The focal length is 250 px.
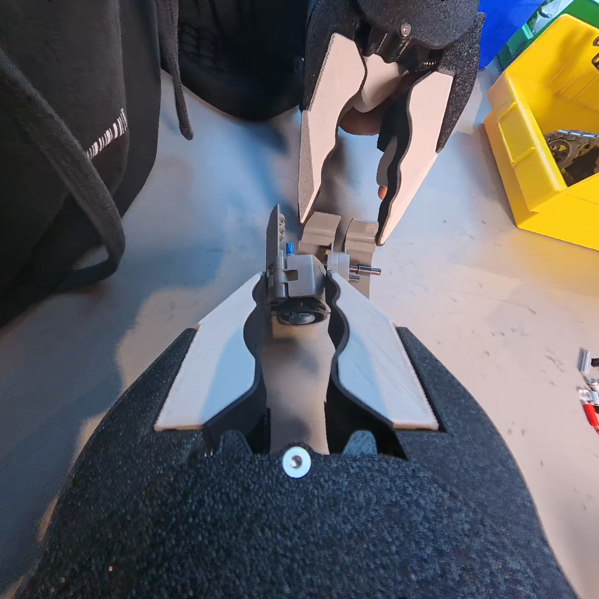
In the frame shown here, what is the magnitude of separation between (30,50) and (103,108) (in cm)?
3.7

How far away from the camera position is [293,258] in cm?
13.9

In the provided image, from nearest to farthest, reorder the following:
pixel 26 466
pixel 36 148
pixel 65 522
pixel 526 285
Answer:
1. pixel 65 522
2. pixel 36 148
3. pixel 26 466
4. pixel 526 285

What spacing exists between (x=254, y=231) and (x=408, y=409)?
0.161 meters

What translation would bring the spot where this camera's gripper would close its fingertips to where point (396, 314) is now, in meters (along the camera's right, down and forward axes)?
(0.074, 0.026, 0.039)

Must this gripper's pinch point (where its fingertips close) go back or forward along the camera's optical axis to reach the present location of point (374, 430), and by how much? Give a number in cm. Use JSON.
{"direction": "back", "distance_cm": 8.8}

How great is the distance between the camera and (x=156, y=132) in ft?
0.642

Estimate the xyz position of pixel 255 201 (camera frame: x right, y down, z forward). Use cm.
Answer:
(-3.5, -7.9, 20.3)

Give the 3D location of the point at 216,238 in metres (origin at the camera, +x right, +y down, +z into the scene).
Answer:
(-0.060, -0.044, 0.181)

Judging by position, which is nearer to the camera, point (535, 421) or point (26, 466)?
point (26, 466)

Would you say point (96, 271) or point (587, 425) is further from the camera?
point (587, 425)

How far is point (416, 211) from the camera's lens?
0.799 feet

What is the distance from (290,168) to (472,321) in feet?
0.668

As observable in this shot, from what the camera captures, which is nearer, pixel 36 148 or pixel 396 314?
pixel 36 148

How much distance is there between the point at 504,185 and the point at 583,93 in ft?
0.534

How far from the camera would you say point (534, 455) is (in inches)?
6.79

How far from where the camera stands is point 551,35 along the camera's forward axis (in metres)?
0.271

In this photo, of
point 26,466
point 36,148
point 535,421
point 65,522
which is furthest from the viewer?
point 535,421

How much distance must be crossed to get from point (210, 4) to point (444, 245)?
310mm

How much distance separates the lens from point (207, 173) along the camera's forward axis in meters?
0.202

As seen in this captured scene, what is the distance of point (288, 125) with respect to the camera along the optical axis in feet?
0.815

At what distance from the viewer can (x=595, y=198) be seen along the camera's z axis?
220 millimetres

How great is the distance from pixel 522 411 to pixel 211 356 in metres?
0.226

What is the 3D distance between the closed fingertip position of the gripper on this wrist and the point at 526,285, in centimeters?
23.2

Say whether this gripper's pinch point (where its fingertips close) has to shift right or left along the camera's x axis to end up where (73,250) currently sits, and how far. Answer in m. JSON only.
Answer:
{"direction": "left", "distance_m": 0.132}

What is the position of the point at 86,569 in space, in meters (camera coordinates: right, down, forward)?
(-0.033, 0.041, 0.039)

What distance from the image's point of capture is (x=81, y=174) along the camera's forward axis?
100mm
